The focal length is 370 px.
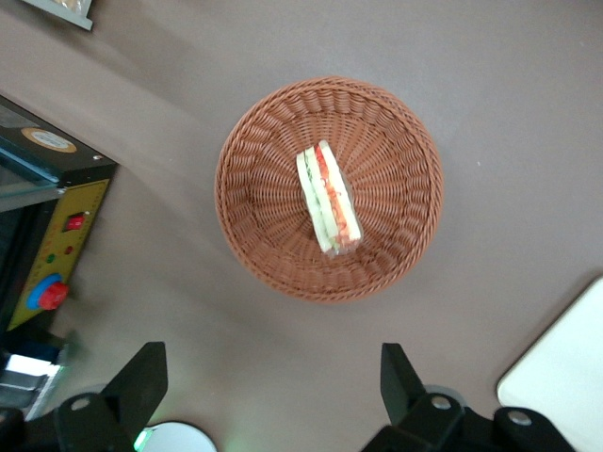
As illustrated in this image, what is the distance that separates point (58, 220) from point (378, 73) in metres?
0.45

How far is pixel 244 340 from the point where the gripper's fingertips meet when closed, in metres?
0.46

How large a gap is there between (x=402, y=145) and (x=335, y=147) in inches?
3.41

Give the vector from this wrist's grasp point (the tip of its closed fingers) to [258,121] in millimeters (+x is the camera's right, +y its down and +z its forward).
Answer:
(-45, -189, 294)

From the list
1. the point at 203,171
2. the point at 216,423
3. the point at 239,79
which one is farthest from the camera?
the point at 216,423

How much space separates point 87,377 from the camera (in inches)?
25.02

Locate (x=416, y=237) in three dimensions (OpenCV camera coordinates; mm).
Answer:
(148, 9, 479)

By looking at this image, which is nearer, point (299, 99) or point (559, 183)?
point (299, 99)

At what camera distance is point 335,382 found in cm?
60.4

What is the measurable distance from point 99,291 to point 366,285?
1.404ft

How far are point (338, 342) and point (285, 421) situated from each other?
0.18m

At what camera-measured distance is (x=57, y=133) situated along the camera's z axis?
1.642 ft

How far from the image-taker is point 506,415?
0.10 m

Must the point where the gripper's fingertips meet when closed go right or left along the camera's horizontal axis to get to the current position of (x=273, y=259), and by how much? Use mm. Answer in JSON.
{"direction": "left", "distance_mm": 31}

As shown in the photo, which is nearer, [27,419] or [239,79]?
[239,79]

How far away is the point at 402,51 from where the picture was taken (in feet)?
1.53

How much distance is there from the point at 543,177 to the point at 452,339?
10.65 inches

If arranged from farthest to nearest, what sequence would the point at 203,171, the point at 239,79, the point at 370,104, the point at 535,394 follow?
the point at 535,394 > the point at 203,171 > the point at 239,79 > the point at 370,104

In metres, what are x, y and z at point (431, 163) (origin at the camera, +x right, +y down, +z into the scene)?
(0.155, -0.082, 0.444)

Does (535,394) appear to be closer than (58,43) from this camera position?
No

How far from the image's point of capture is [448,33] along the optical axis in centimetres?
45.9

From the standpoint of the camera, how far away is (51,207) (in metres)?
0.43

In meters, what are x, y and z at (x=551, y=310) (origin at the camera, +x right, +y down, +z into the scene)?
(0.372, 0.119, 0.545)

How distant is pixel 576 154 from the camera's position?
1.592 feet

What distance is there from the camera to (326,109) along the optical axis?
479mm

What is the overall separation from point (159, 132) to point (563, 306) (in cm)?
64.5

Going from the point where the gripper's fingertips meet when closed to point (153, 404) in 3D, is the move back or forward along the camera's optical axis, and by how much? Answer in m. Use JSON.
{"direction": "back", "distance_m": 0.031}
